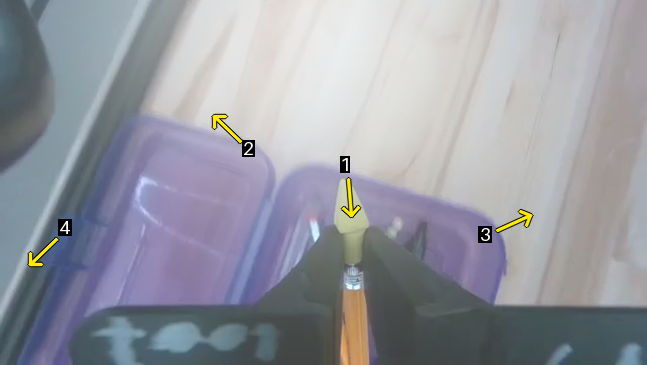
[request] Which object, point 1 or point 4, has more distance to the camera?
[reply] Point 4
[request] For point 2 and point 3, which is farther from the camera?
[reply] Point 2
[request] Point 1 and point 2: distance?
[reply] 18.7 centimetres
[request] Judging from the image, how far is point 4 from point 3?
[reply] 35.2 centimetres
